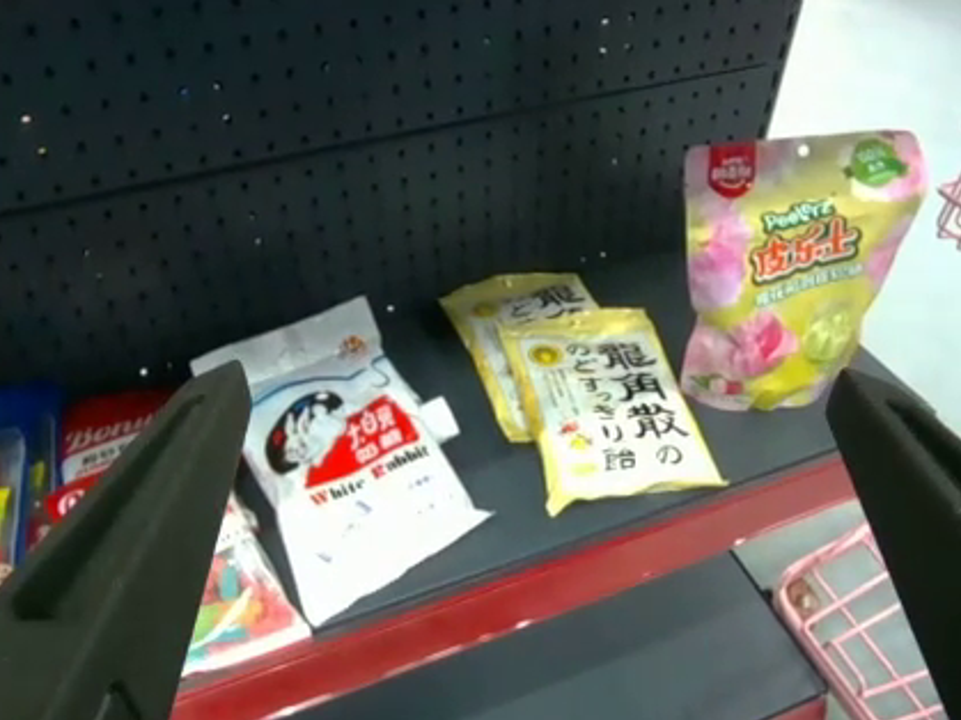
- will need to grip the green-and-pink pouch at column 797, row 262, how wide is it
In centimetres, please. Tell me briefly.
- Looks like 15.2 cm.
- Along the viewing direction, how far away is the green-and-pink pouch at column 797, row 262, in centimetres? Tell me briefly.
- 52.8 cm, roughly.
- Using depth, how far is the green-and-pink pouch at column 797, row 262 from the white bag at column 340, row 448, in centimetres? Answer in a sentence.
- It comes to 34.5 cm.
